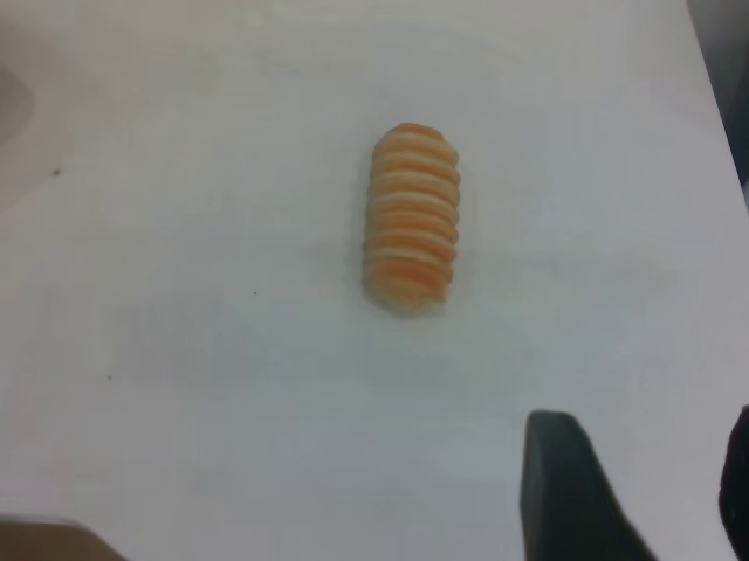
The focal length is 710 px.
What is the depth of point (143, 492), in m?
0.403
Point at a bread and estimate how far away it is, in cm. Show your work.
Location: (414, 195)
Opposite edges: (368, 215), (457, 222)
Apparent size = √((457 - 368)² + (222 - 215)²) = 89 px
Physical size ≈ 5.9 cm
Distance from the camera = focal length × physical size / apparent size = 710 × 5.9 / 89 = 47.1 cm
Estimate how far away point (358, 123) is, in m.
0.550
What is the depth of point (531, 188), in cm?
52.7
